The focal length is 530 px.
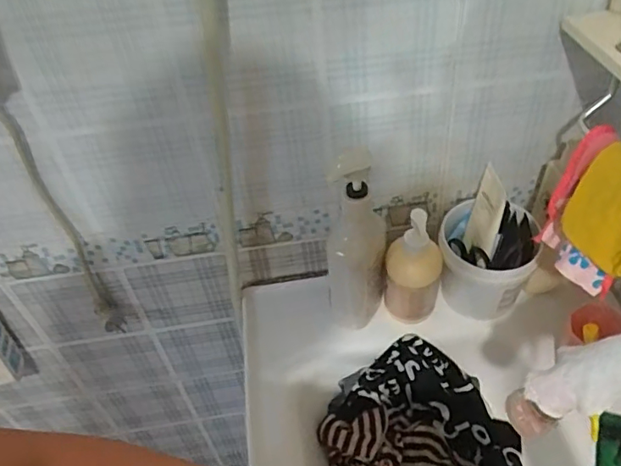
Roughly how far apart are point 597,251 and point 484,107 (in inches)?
9.33

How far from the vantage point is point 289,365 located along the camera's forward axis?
719 millimetres

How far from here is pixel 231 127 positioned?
24.57 inches

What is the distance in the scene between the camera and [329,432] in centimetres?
67.9

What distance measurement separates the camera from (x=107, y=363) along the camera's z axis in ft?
2.97

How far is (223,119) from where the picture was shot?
61.5 centimetres

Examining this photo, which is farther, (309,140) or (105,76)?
(309,140)

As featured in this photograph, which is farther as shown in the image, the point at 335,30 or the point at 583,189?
the point at 335,30

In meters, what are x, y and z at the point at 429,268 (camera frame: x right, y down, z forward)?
(0.145, 0.043, 0.637)

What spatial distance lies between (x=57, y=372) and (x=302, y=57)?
2.228ft

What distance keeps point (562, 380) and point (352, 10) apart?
0.38 meters

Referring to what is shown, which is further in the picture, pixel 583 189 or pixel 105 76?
pixel 105 76

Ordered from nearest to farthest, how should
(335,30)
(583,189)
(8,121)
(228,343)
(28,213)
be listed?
1. (583,189)
2. (335,30)
3. (8,121)
4. (28,213)
5. (228,343)

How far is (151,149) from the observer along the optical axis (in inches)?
24.84

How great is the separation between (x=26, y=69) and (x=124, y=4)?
0.12m

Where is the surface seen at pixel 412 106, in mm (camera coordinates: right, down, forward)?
(117, -146, 601)

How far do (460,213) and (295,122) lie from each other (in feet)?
0.84

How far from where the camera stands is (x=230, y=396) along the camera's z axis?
1000 mm

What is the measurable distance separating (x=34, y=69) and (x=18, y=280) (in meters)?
0.33

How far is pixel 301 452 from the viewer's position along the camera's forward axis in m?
0.69

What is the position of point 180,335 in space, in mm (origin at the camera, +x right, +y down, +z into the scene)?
(-211, 166, 875)

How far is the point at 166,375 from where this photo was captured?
0.95 meters

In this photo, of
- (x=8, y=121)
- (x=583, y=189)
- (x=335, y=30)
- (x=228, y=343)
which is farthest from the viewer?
(x=228, y=343)
